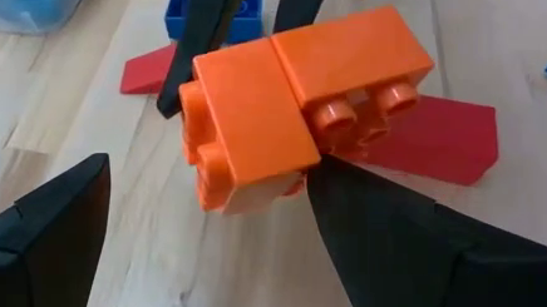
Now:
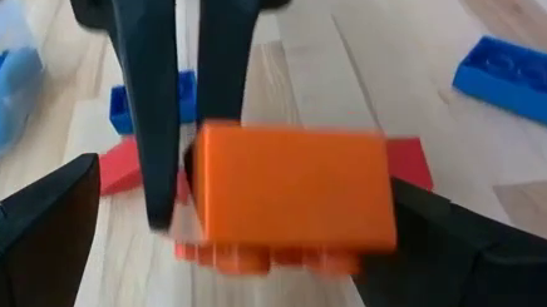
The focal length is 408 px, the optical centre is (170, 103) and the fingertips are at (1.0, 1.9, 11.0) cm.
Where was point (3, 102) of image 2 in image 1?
out of view
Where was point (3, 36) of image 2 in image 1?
out of view
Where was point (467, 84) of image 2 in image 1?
out of view
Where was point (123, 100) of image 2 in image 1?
[182, 6]
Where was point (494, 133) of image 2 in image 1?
out of view
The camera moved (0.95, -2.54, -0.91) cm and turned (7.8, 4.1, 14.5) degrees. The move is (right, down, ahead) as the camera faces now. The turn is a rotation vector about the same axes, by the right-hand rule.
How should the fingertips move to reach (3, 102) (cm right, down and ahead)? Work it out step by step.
Same point in image 1: out of view, so can't triangulate
Depth by eye ≈ 31.5 cm
Right of the camera = (x - centre x) * depth / focal length = (3 - 170) * 31.5 / 408 = -12.9 cm
Down from the camera = (y - centre y) * depth / focal length = (102 - 103) * 31.5 / 408 = -0.1 cm
From the fingertips = (right, down, depth) - fingertips = (-12.9, -0.1, 31.5) - (1.0, 1.9, 11.0) = (-13.9, -2.0, 20.5) cm
Between the fingers? no
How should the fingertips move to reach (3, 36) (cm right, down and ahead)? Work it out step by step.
Same point in image 1: out of view, so can't triangulate
Depth by eye ≈ 32.3 cm
Right of the camera = (x - centre x) * depth / focal length = (3 - 170) * 32.3 / 408 = -13.2 cm
Down from the camera = (y - centre y) * depth / focal length = (36 - 103) * 32.3 / 408 = -5.3 cm
From the fingertips = (right, down, depth) - fingertips = (-13.2, -5.3, 32.3) - (1.0, 1.9, 11.0) = (-14.2, -7.2, 21.3) cm
Between the fingers? no
